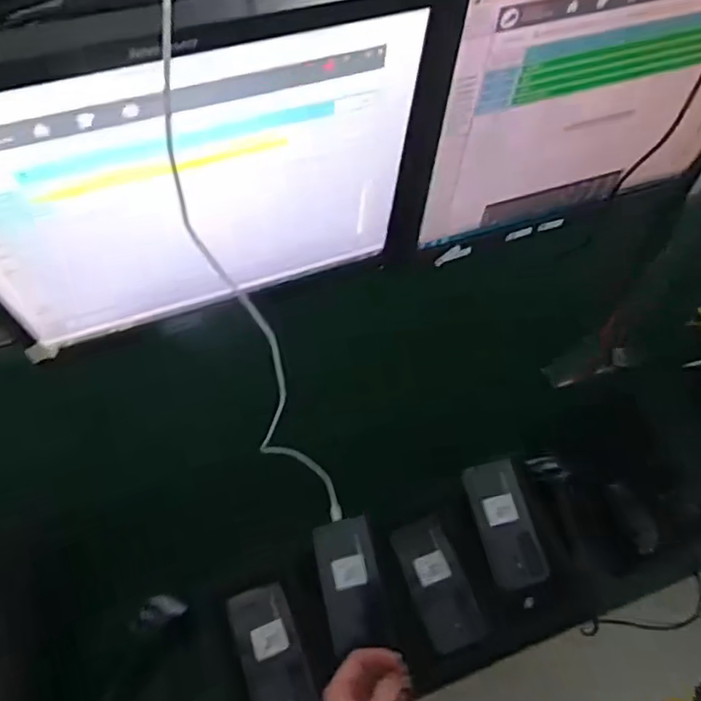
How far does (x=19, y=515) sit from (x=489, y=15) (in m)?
0.799

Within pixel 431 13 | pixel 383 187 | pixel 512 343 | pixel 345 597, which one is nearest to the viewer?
pixel 431 13

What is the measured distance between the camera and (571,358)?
0.973m

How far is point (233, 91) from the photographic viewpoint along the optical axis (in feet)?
1.225

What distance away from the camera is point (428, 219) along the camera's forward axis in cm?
56.6

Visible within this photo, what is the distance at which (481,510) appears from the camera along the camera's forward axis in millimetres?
789

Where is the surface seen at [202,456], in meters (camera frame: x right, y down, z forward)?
(-0.220, 0.157, 0.857)

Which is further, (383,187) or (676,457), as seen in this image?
(676,457)

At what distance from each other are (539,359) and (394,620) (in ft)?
1.616

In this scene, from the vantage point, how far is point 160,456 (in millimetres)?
853

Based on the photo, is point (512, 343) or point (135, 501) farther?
point (512, 343)

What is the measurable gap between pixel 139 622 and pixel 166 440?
0.246 meters

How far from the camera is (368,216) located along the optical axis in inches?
21.37

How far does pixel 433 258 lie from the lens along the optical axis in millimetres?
622

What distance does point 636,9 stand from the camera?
0.428 metres

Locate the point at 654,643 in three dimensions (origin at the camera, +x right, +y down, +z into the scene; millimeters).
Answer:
(436, 422, 829)

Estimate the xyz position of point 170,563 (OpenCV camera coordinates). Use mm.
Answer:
(-252, 298, 808)

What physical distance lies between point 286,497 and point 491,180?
0.496 metres

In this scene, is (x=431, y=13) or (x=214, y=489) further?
(x=214, y=489)

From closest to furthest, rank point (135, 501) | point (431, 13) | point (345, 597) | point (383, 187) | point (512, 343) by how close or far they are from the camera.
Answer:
point (431, 13), point (383, 187), point (345, 597), point (135, 501), point (512, 343)

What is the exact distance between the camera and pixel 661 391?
3.035ft

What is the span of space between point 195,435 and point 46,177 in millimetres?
543

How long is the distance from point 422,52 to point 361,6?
52 millimetres
